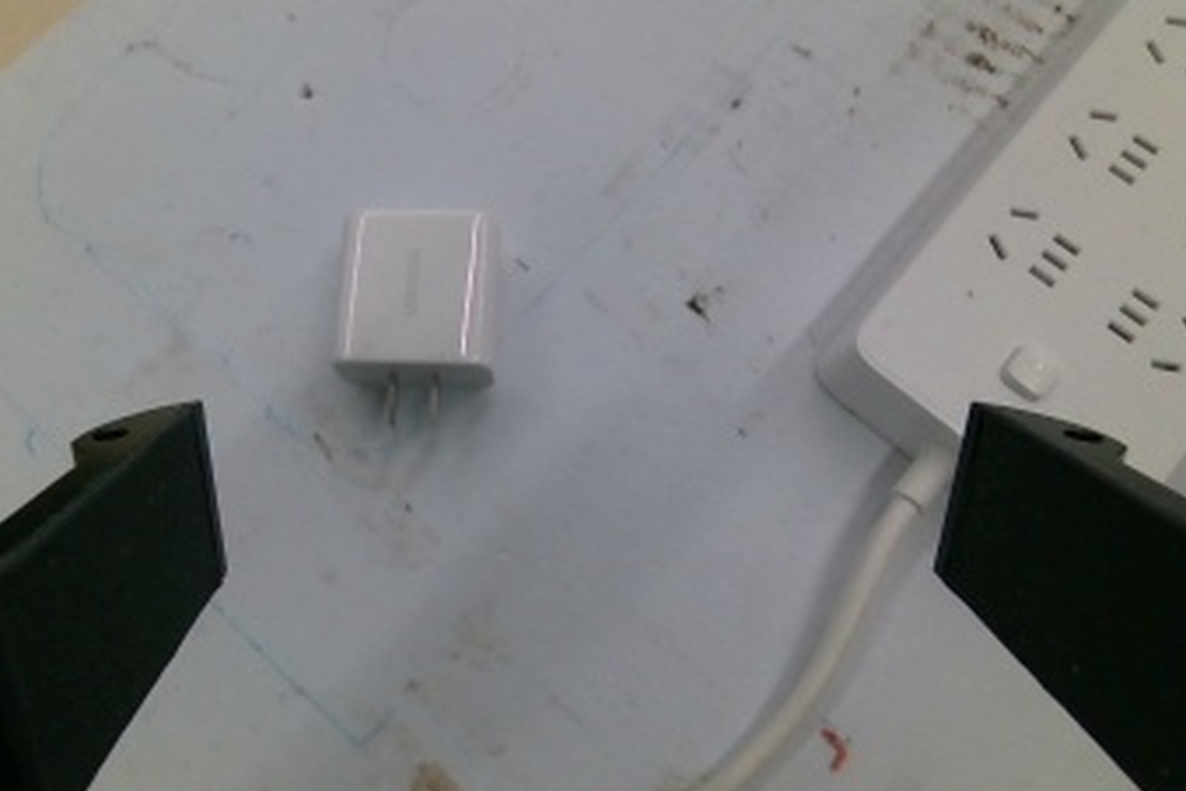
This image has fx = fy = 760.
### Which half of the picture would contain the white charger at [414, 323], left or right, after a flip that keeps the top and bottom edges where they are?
right

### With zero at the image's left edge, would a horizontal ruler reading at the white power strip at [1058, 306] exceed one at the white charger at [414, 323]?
yes

